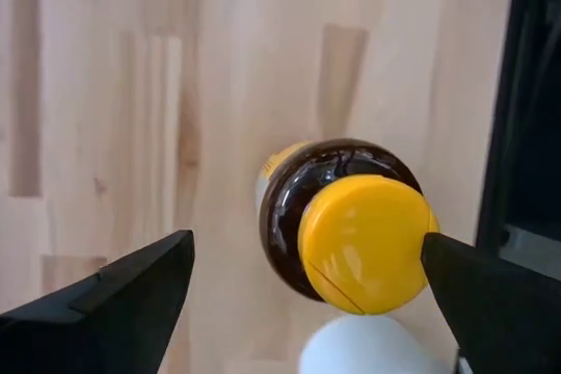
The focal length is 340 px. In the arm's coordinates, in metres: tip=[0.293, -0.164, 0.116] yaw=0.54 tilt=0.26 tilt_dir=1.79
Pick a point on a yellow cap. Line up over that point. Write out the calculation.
Yellow cap: at (369, 218)
Going straight down, the gripper lands at: (315, 248)
Gap right in the image ≈ 0.016 m
Gap up in the image ≈ 0.010 m
Image right, in the arm's axes = (cos(yaw), sin(yaw)) = (cos(0.54), sin(0.54)) = (0.858, 0.514)
Image up, in the arm's axes = (-sin(yaw), cos(yaw)) = (-0.514, 0.858)
Move = gap right * image right + gap up * image up = 0.016 * (0.858, 0.514) + 0.010 * (-0.514, 0.858) = (0.009, 0.017) m
Goal = tip + move = (0.293, -0.164) + (0.009, 0.017) = (0.302, -0.147) m
Length of the move = sqrt(0.009^2 + 0.017^2) = 0.019 m
Lined up before moving (within 0.02 m)? 0.019 < 0.02, so yes
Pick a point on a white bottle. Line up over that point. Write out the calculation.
White bottle: at (362, 344)
Going straight down, the gripper lands at: (315, 248)
Gap right in the image ≈ 0.059 m
Gap up in the image ≈ -0.114 m
Image right, in the arm's axes = (cos(yaw), sin(yaw)) = (cos(0.54), sin(0.54)) = (0.858, 0.514)
Image up, in the arm's axes = (-sin(yaw), cos(yaw)) = (-0.514, 0.858)
Move = gap right * image right + gap up * image up = 0.059 * (0.858, 0.514) + (-0.114) * (-0.514, 0.858) = (0.109, -0.067) m
Goal = tip + move = (0.293, -0.164) + (0.109, -0.067) = (0.402, -0.231) m
Length of the move = sqrt(0.109^2 + (-0.067)^2) = 0.128 m
Lined up before moving (within 0.02 m)? 0.128 >= 0.02, so no
